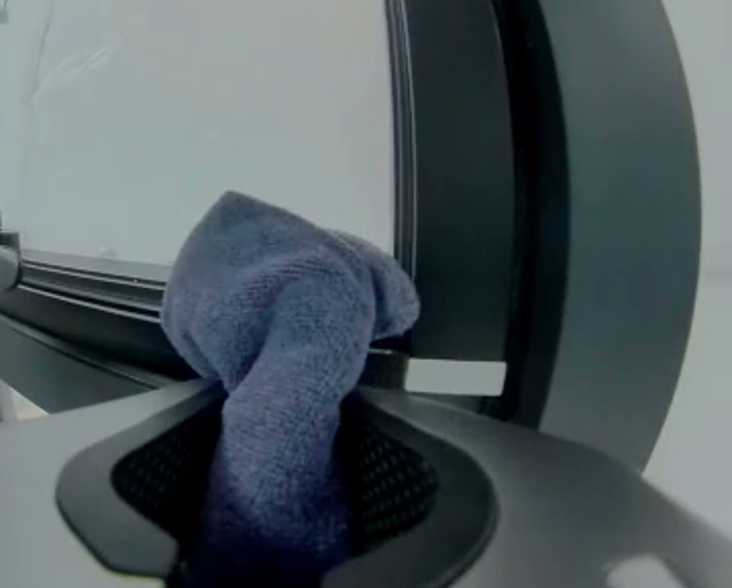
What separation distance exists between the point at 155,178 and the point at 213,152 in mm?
55

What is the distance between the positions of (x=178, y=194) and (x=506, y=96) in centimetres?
21.0

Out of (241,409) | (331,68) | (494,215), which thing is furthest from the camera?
(331,68)

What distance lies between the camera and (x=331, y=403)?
78 millimetres

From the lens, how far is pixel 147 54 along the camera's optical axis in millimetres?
161

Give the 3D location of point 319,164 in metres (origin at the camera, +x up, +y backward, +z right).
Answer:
(0.081, -0.180, -0.027)

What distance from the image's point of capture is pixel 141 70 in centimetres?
16.4

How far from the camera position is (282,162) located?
0.180 m

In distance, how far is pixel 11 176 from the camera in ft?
0.620

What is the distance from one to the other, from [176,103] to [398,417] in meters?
0.244

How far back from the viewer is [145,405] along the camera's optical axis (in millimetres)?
64

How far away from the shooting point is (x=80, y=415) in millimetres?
49

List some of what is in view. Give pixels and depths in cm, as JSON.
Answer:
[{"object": "blue cloth", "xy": [284, 354], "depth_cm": 7.7}]

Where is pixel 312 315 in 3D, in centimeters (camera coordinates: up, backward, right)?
(-0.6, -8.1, -1.4)

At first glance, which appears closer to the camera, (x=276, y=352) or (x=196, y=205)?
(x=276, y=352)

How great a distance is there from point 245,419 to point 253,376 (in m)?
0.011

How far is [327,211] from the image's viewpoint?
18.6 cm

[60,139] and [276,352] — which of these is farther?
[60,139]
